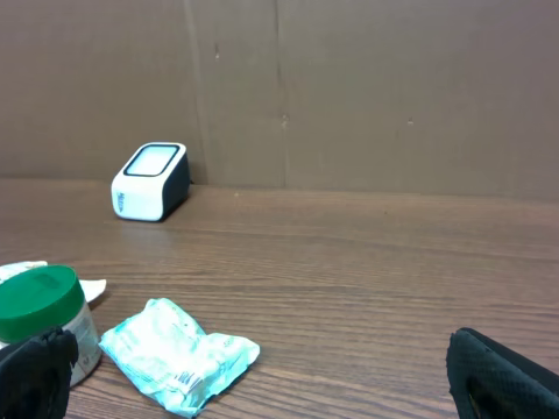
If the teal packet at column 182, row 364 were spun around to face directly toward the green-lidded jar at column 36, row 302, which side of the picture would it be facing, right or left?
left
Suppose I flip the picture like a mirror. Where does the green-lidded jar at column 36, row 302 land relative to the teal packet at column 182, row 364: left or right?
right
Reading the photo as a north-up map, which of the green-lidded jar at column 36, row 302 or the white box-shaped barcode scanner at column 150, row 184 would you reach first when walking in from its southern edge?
the green-lidded jar
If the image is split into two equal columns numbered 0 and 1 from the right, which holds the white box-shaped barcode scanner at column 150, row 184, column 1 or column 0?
column 1
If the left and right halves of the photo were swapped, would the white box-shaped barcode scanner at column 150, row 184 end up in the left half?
no
